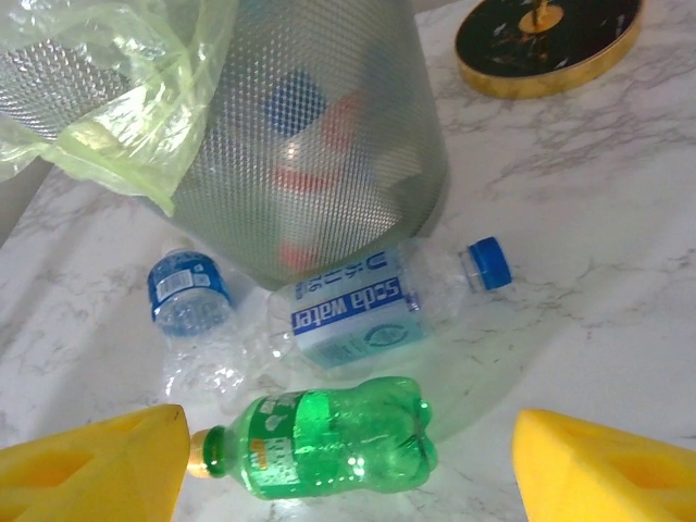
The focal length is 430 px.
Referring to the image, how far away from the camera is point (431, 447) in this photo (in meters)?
0.234

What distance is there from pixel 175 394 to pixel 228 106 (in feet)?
0.901

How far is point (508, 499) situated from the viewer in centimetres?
23.1

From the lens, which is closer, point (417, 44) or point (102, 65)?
point (102, 65)

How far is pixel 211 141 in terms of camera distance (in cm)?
19.1

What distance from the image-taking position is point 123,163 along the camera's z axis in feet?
0.624

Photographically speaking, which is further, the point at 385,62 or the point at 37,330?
the point at 37,330

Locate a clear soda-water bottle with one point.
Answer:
(360, 315)

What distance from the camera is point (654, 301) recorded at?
250 mm

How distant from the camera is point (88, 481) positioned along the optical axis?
6.1 centimetres

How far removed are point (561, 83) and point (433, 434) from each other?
29.5cm

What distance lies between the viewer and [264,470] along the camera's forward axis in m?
0.240

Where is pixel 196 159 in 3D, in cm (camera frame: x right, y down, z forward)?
(-7.0, -4.9, 19.8)

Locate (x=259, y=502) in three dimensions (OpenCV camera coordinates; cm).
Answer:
(-6.0, 16.1, 28.7)

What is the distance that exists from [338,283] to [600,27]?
30.3cm

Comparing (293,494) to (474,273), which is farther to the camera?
(474,273)

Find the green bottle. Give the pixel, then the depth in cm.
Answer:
(326,434), 23.7 cm

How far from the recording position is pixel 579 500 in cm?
6.8

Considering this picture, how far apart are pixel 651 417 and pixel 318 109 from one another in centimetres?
23.3
